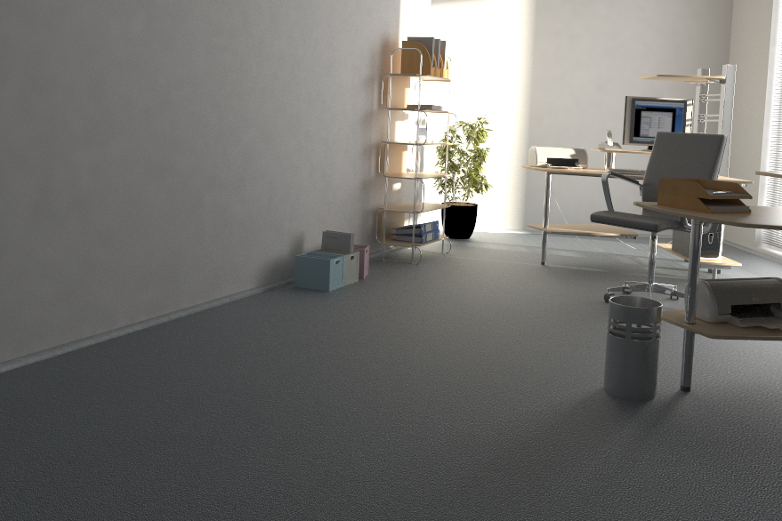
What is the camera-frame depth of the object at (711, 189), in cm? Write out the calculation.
Edges: (658, 189), (750, 195)
Actual size across the line of sight ≈ 38.9 cm
Size in pixels = √((750 − 658)² + (195 − 189)²) = 92 px
Focal length ≈ 790 px
Distance = focal length × actual size ÷ size in pixels = 790 × 38.9 ÷ 92 = 334.0 cm
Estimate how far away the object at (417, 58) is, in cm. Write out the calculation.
Edges: (400, 56), (438, 56)
Actual size across the line of sight ≈ 27.9 cm
Size in pixels = 438 − 400 = 38 px
Distance = focal length × actual size ÷ size in pixels = 790 × 27.9 ÷ 38 = 580.0 cm
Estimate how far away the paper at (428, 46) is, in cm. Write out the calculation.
Edges: (408, 36), (430, 68)
Actual size across the line of sight ≈ 29.2 cm
Size in pixels = √((430 − 408)² + (68 − 36)²) = 39 px
Distance = focal length × actual size ÷ size in pixels = 790 × 29.2 ÷ 39 = 591.5 cm
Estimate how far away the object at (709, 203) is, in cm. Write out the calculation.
Edges: (657, 201), (749, 207)
Actual size across the line of sight ≈ 38.7 cm
Size in pixels = √((749 − 657)² + (207 − 201)²) = 92 px
Distance = focal length × actual size ÷ size in pixels = 790 × 38.7 ÷ 92 = 332.3 cm
